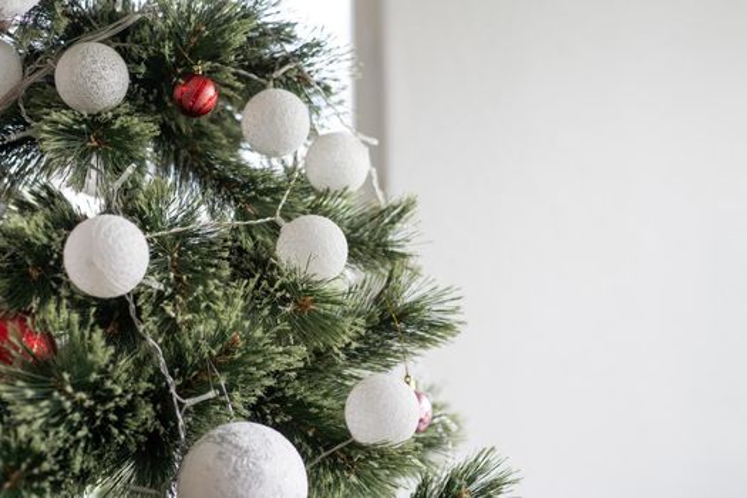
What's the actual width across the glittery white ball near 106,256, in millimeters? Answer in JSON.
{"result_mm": 63}
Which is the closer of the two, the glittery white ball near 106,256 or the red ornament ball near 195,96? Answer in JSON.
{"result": "glittery white ball"}
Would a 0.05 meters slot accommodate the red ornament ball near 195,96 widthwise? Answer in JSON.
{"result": true}
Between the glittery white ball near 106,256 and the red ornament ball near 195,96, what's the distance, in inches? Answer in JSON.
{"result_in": 8.3}
